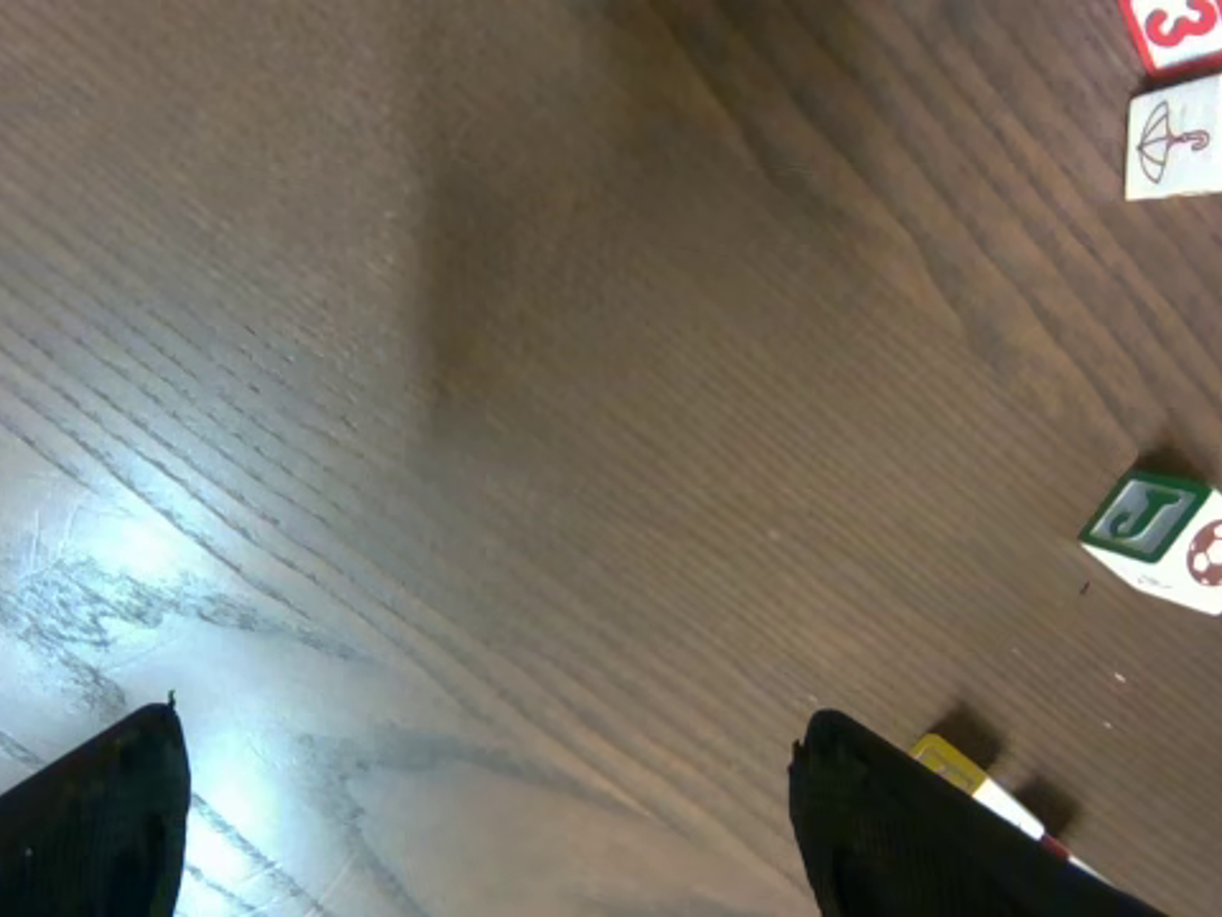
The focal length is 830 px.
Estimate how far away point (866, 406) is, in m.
0.26
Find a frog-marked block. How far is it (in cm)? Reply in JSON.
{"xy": [1167, 533], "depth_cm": 25.0}
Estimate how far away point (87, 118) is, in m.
0.21
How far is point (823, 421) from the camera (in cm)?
25.4
